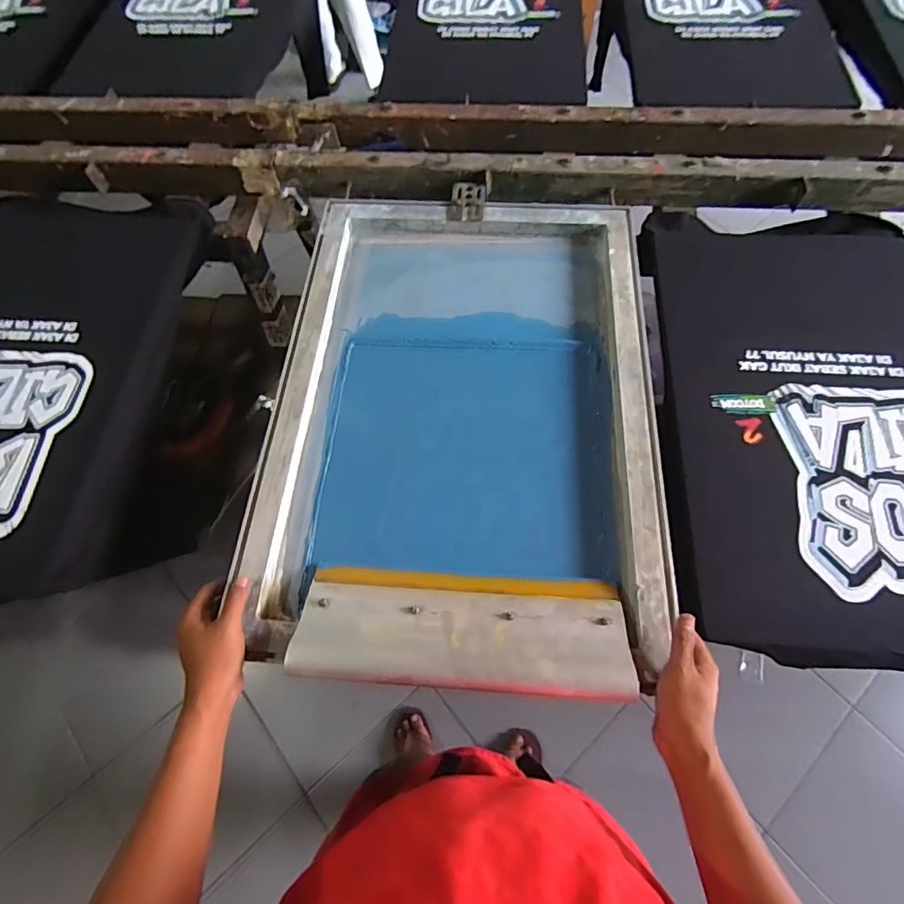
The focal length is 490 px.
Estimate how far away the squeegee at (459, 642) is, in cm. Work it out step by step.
Opposite edges: (287, 645), (636, 668)
Physical size ≈ 36.0 cm
Size in the image = sqrt((636 - 287)^2 + (668 - 645)^2) = 350 px
Depth = focal length * physical size / size in the image = 490 * 36.0 / 350 = 50.4 cm
